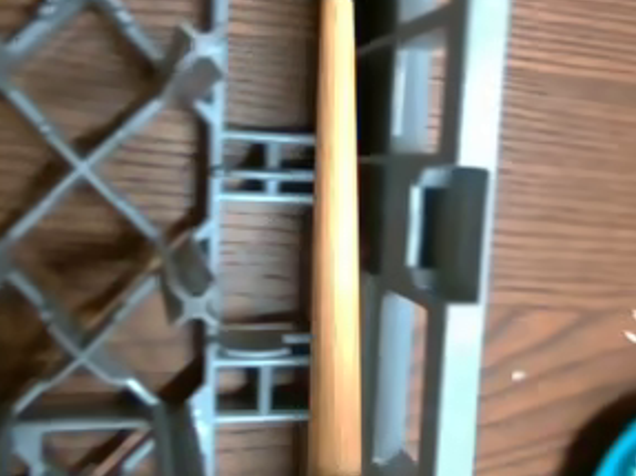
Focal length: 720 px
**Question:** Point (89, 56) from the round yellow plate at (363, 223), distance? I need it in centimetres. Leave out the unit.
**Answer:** Round yellow plate not found.

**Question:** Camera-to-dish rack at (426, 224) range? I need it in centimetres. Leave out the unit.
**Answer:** 17.4

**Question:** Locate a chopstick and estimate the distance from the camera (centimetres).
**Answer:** (335, 240), 11.0 cm

